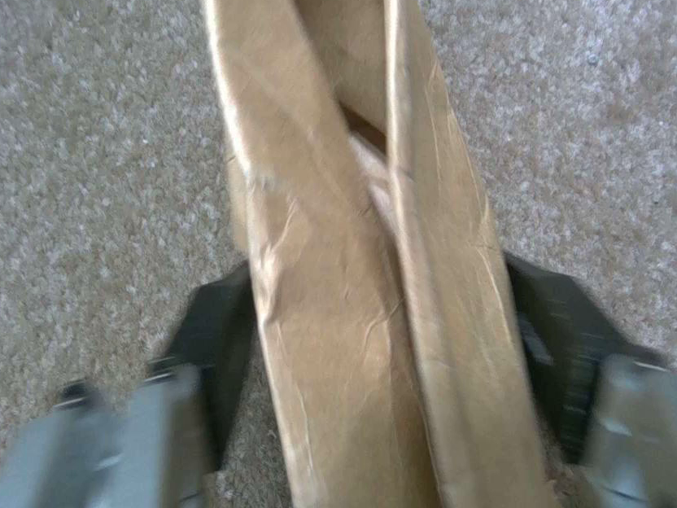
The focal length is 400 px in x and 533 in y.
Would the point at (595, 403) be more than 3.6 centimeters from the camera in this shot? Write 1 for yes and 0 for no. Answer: 1
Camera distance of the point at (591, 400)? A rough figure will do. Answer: Roughly 9 centimeters from the viewpoint.
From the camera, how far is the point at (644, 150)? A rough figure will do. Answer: That's 14 centimeters.
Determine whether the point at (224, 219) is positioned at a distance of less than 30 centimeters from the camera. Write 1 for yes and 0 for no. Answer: 1
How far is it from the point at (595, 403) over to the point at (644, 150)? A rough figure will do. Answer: About 10 centimeters.
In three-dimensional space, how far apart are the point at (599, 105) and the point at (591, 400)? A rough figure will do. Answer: Somewhere around 10 centimeters.
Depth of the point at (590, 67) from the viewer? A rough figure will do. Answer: Roughly 15 centimeters from the viewpoint.
